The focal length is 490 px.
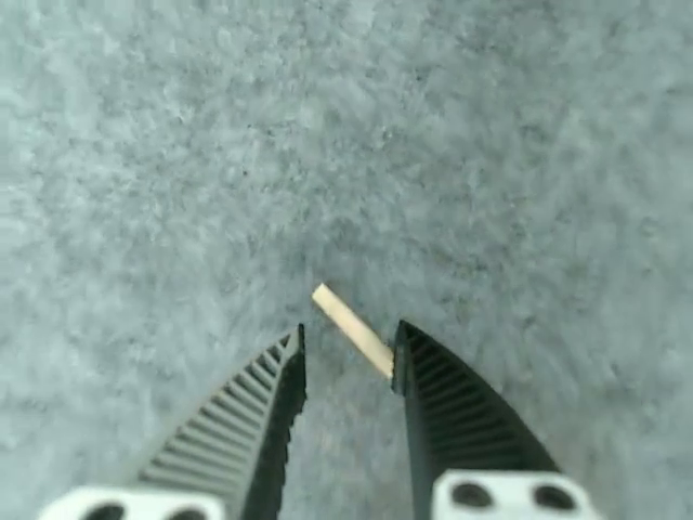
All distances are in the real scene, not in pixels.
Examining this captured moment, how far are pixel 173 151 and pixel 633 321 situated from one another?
13.0cm

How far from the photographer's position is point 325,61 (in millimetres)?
120

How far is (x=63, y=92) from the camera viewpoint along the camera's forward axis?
0.382ft

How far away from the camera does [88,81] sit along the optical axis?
0.116 metres

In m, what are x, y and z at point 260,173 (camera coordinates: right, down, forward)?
(-0.021, -0.022, 0.122)

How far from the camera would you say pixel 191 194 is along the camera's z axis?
122 mm

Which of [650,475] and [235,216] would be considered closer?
[235,216]

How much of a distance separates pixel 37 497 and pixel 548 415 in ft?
0.462

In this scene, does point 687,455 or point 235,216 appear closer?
point 235,216

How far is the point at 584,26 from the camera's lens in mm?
124

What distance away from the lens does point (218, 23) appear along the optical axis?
0.117 meters

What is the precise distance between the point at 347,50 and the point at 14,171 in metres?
0.086

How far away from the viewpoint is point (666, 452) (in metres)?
0.143

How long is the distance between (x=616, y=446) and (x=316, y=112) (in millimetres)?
126

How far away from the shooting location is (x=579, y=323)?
0.442 feet

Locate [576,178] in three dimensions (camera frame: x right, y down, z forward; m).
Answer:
(0.061, -0.022, 0.129)

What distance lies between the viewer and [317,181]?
0.406 ft

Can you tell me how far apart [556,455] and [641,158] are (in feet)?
0.279

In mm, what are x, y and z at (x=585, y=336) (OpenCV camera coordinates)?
(66, 21, 136)

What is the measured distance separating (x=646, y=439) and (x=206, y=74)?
15.6 centimetres
